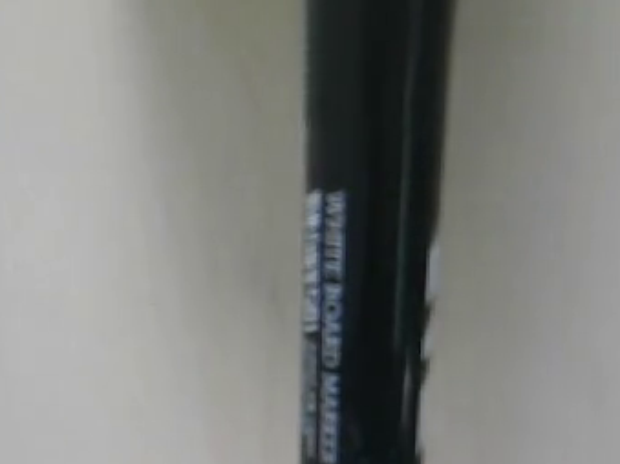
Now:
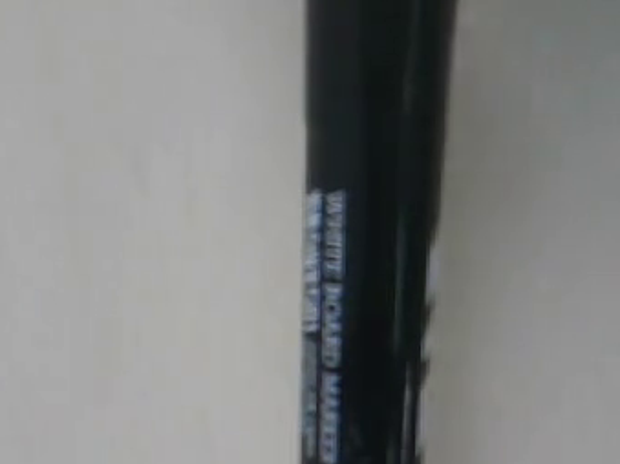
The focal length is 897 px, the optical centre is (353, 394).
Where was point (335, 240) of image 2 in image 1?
moved
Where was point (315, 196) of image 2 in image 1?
moved
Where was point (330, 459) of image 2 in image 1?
moved
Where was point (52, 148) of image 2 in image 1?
out of view
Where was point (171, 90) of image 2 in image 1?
out of view
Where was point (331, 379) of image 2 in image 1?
moved
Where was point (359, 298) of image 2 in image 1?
moved
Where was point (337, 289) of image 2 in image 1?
moved
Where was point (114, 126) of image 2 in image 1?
out of view
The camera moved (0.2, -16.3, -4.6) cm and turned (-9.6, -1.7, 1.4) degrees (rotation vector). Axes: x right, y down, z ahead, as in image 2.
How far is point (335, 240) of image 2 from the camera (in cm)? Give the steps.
Match in image 1: it moved, so can't triangulate
Estimated depth ≈ 8.6 cm
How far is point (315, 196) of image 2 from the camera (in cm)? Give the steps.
Match in image 1: it moved, so can't triangulate
Estimated depth ≈ 8.7 cm
